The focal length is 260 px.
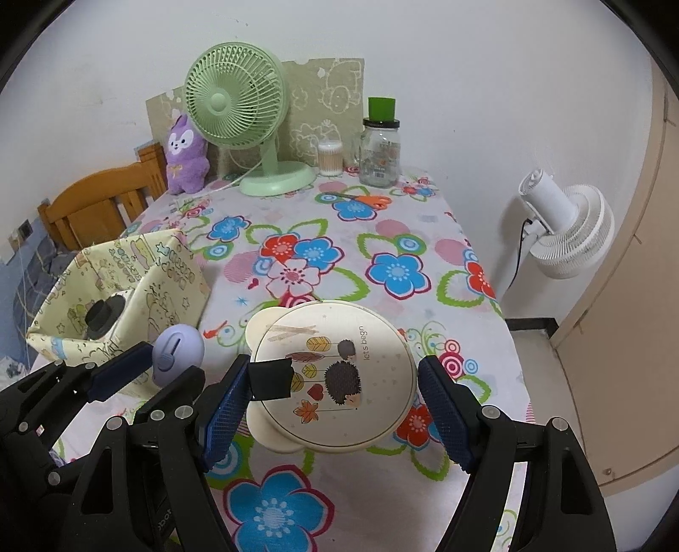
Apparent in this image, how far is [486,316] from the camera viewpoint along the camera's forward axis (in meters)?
0.267

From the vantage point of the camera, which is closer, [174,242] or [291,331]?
[291,331]

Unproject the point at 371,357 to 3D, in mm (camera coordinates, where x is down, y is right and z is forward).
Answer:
(29, 15, 113)

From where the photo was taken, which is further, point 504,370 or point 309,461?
point 504,370

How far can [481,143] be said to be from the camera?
1.711ft

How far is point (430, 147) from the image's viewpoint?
1.819 ft

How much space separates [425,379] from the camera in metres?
0.105

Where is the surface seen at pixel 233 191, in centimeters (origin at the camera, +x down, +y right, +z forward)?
(-22.3, -23.2, 52.4)

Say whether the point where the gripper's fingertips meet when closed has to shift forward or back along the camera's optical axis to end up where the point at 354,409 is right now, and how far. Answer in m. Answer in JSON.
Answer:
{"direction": "back", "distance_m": 0.032}

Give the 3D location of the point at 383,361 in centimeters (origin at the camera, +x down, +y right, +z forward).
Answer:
(3.2, 2.1, 11.3)

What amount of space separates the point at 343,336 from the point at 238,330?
0.180 m

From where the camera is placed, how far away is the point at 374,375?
0.108 m

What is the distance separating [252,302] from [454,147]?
0.602 m

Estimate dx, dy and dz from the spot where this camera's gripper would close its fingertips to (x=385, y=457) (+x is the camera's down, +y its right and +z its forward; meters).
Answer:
(0.093, 0.037, 0.044)

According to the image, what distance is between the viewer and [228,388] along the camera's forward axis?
0.283 ft

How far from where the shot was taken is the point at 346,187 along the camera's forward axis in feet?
1.649

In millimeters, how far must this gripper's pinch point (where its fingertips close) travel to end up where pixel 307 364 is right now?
26

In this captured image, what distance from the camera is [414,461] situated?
0.168 meters

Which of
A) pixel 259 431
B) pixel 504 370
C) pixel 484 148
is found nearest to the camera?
pixel 259 431

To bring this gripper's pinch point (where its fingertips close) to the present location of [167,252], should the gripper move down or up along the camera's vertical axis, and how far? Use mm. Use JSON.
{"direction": "up", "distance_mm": 73}

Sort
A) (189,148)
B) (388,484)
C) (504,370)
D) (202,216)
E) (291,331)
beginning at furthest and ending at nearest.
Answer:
(189,148)
(202,216)
(504,370)
(388,484)
(291,331)

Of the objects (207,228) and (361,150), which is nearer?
(207,228)

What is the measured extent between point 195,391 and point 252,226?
0.337m

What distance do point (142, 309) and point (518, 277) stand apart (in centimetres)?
111.0

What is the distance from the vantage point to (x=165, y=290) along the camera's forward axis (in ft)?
0.667

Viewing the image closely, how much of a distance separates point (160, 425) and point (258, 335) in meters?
0.062

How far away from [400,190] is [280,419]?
0.500 metres
